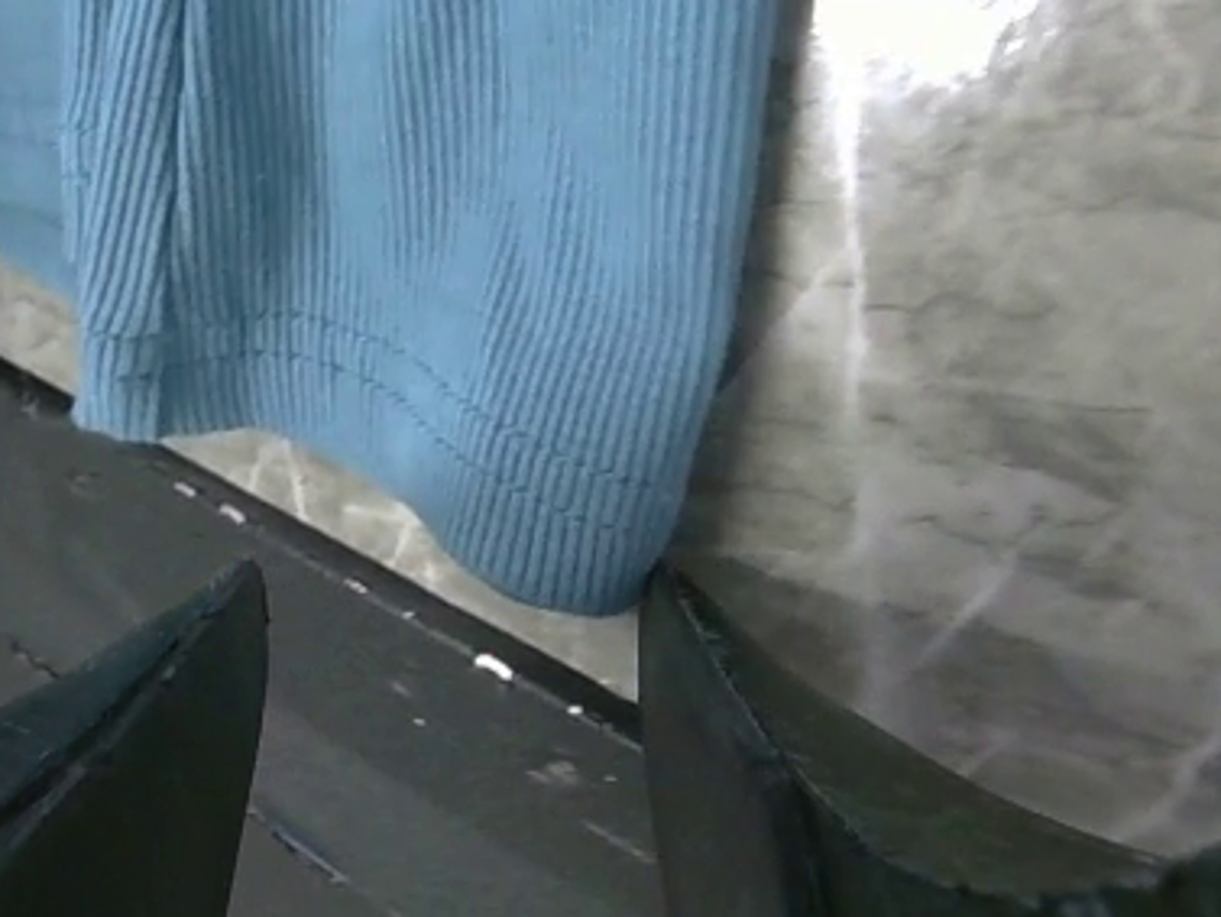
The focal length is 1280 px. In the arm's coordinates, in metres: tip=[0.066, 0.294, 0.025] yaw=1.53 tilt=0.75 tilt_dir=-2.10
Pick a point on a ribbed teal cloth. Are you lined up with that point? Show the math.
Ribbed teal cloth: pixel (315, 14)
Spot straight below the gripper: (462, 592)
Offset right in the picture ≈ -0.025 m
Offset up in the picture ≈ 0.061 m
Picture right, in the arm's axes = (cos(yaw), sin(yaw)) = (cos(1.53), sin(1.53)) = (0.041, 0.999)
Picture up, in the arm's axes = (-sin(yaw), cos(yaw)) = (-0.999, 0.041)
Move = offset right × picture right + offset up × picture up = -0.025 × (0.041, 0.999) + 0.061 × (-0.999, 0.041) = (-0.062, -0.022) m
New position = tip + move = (0.066, 0.294) + (-0.062, -0.022) = (0.004, 0.272) m
Distance to move = √((-0.062)² + (-0.022)²) = 0.066 m
Lined up (within 0.02 m)? 0.066 ≥ 0.02, so no
